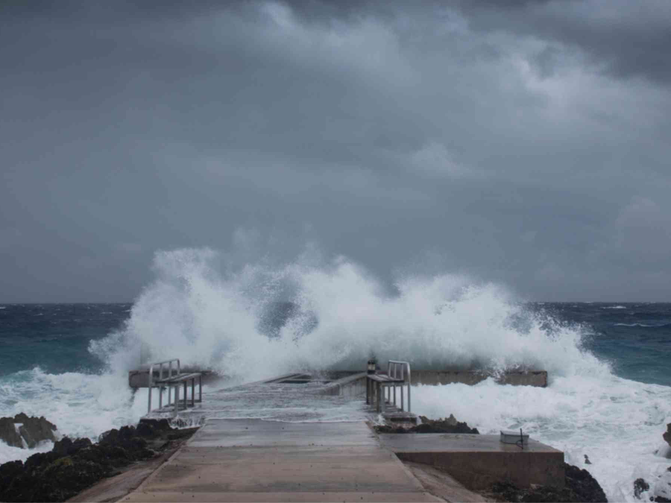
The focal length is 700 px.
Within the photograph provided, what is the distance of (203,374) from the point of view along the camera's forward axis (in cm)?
1939

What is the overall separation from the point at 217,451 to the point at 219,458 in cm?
34

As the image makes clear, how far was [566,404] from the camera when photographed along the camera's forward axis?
16.7m

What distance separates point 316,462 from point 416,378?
13.4m

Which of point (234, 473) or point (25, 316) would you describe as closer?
point (234, 473)

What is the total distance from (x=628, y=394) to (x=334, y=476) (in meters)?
14.7

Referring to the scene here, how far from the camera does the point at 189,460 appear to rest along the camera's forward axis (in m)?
6.56

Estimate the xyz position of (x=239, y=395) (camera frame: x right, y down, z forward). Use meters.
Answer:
(-1.70, 2.55, 12.47)

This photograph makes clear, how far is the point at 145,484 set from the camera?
18.5 ft

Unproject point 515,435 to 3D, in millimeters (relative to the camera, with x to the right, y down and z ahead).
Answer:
(1911, 1948, 7431)

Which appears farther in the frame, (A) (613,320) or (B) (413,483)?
(A) (613,320)

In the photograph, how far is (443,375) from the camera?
64.2ft

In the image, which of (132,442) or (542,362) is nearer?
(132,442)

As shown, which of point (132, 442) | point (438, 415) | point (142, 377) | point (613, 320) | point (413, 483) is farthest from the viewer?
point (613, 320)

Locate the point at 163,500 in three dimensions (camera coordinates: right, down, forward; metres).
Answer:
(-1.25, 1.81, 5.15)

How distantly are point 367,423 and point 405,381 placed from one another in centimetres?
232

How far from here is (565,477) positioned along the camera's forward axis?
770cm

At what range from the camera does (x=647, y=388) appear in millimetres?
20087

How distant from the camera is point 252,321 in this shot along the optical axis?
23811 millimetres

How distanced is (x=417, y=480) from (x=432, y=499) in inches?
22.9

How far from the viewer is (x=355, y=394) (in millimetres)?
15673

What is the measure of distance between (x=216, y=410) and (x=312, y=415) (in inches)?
63.2

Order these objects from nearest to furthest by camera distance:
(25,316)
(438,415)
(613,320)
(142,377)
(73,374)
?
(438,415) < (142,377) < (73,374) < (613,320) < (25,316)
